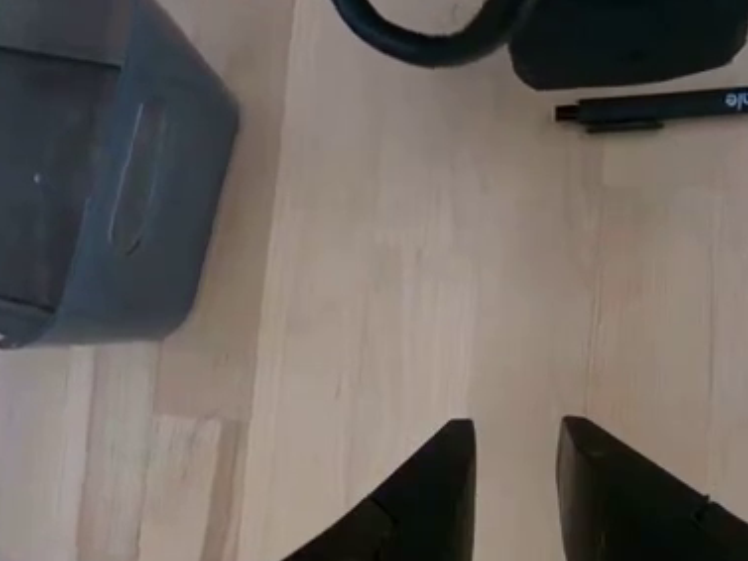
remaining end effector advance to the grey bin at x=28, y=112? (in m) That'd be 0.232 meters.
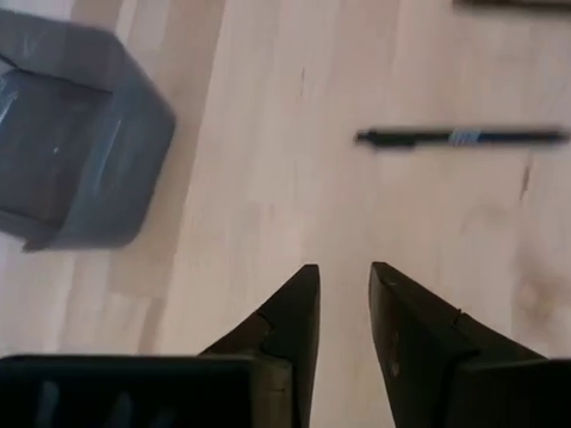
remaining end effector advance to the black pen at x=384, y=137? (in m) That'd be 0.187 meters.
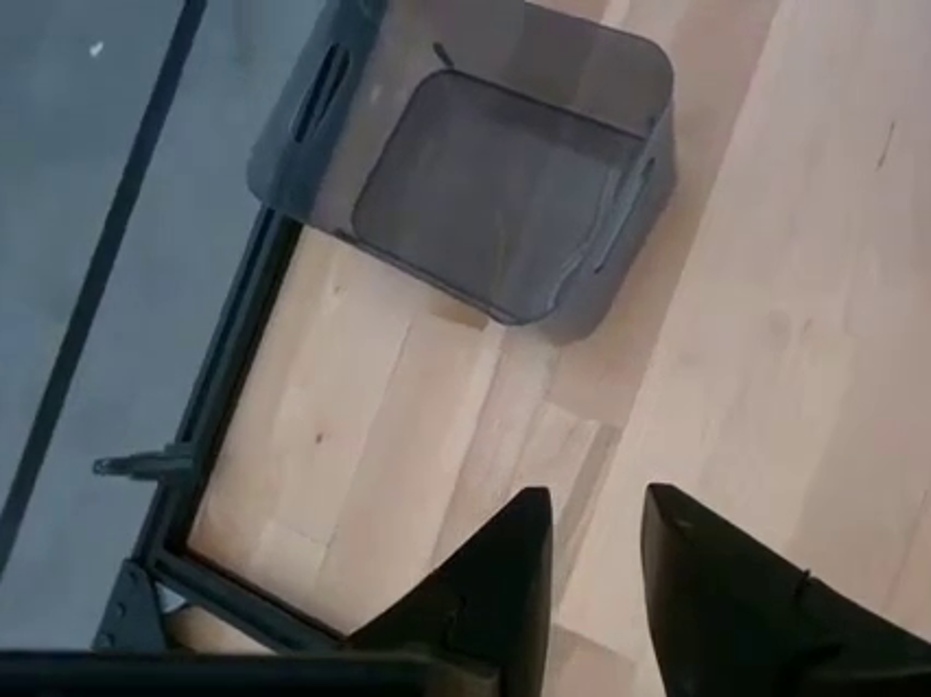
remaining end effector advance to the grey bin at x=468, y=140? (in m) That'd be 0.346 meters.
